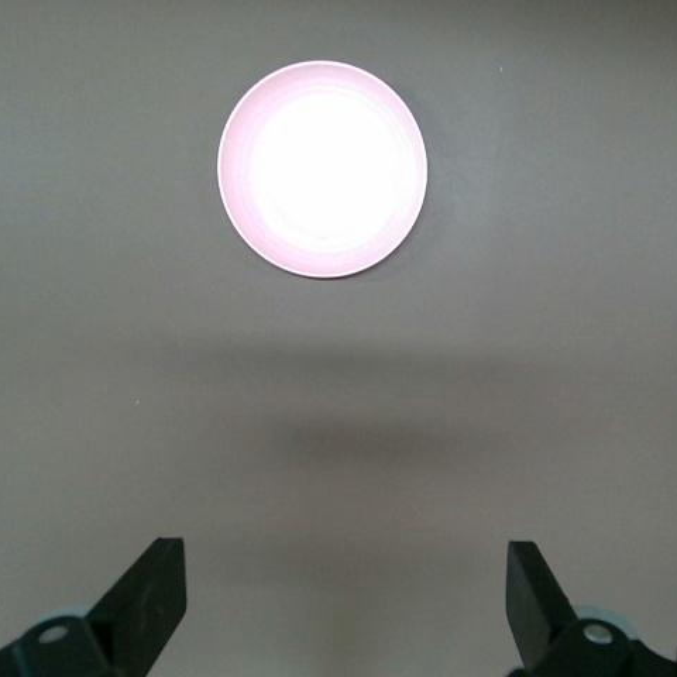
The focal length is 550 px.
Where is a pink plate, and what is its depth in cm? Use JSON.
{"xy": [323, 165], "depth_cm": 52.7}
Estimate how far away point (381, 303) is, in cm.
55.8
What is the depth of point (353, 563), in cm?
60.4
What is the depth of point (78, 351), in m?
0.56
